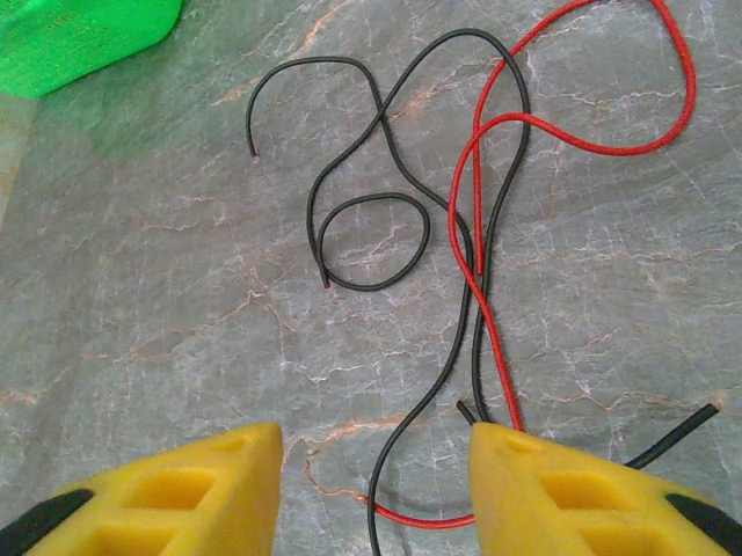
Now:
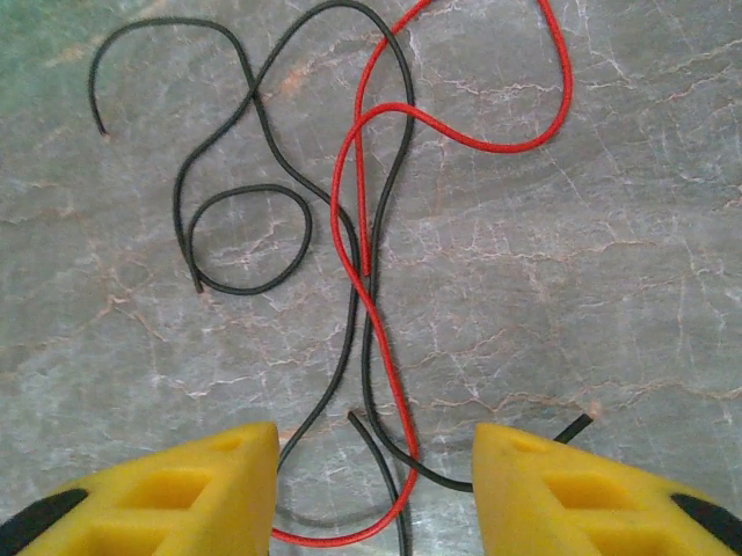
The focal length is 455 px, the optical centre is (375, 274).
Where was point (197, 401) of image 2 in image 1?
[318, 385]
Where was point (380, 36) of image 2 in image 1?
[499, 59]
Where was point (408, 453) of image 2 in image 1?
hidden
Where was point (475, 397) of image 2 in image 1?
[587, 394]
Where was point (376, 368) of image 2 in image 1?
[486, 362]
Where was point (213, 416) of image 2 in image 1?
[331, 399]
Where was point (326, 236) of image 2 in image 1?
[442, 239]
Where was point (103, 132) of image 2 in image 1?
[254, 155]
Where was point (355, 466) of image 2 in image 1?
[461, 454]
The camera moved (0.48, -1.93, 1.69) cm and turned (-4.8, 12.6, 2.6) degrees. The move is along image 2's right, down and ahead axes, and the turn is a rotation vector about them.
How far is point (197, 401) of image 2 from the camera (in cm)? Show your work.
In image 1: (318, 385)
Lens distortion: small
Corrected for the turn = (318, 385) rotated by (4.8, -12.6, -2.6) degrees = (218, 355)
Shift in y = 355 - 401 = -46 px
Pixels from centre = 355 - 274 = 81 px
Depth = (focal length * move down - pixels from centre * move ahead) / shift = (455 * (-1.93) - 81 * 1.69) / (-46) = (-878.15 - 136.89) / (-46) = -1015.04 / (-46) = 22.1 cm
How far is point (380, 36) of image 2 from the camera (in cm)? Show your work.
In image 1: (499, 59)
Lens distortion: small
Corrected for the turn = (499, 59) rotated by (4.8, -12.6, -2.6) degrees = (388, 15)
Shift in y = 15 - 36 = -21 px
Pixels from centre = 15 - 274 = -259 px
Depth = (focal length * move down - pixels from centre * move ahead) / shift = (455 * (-1.93) - (-259) * 1.69) / (-21) = (-878.15 - (-437.71)) / (-21) = -440.44 / (-21) = 21.0 cm
